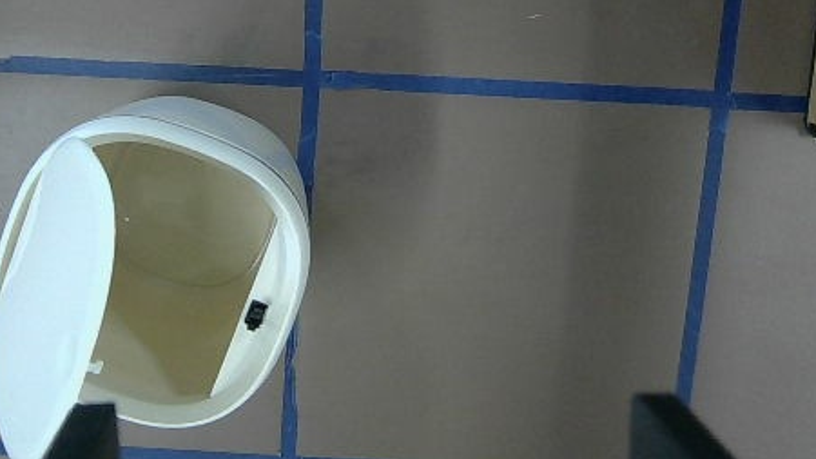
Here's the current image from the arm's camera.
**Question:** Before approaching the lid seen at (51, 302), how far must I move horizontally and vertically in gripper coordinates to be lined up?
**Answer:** Left by 10.7 centimeters; down by 2.6 centimeters

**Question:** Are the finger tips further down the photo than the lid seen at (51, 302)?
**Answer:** Yes

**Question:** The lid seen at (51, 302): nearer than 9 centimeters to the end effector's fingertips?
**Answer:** No

